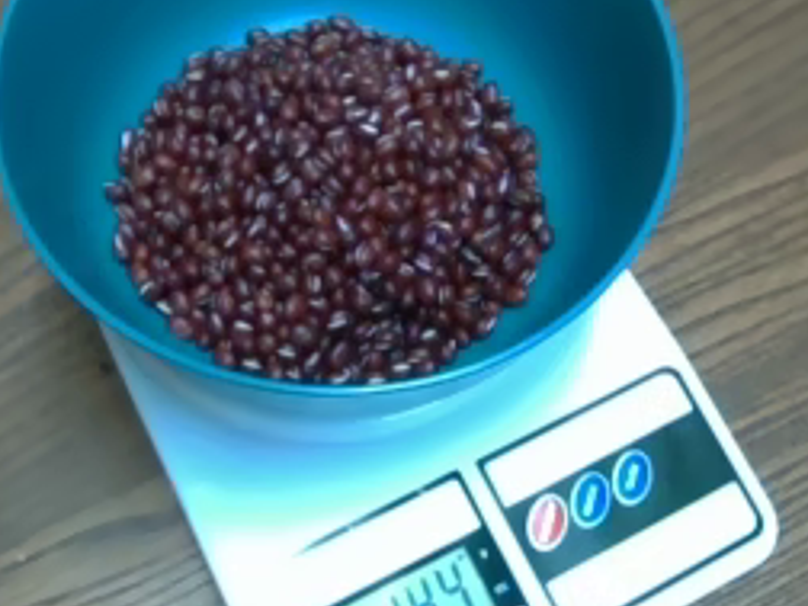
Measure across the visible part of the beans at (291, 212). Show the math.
True span: about 12.1 cm
Edges: (113, 247), (535, 166)
Apparent span = sqrt((535 - 113)^2 + (247 - 166)^2) = 430 px
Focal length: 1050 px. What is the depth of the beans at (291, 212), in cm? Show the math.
Depth = focal length * true span / apparent span = 1050 * 12.1 / 430 = 29.5 cm
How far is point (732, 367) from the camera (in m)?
0.33
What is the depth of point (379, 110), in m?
0.29
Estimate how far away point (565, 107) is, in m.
0.30
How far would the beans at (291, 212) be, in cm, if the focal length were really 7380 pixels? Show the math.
Depth = focal length * true span / apparent span = 7380 * 12.1 / 430 = 207.7 cm
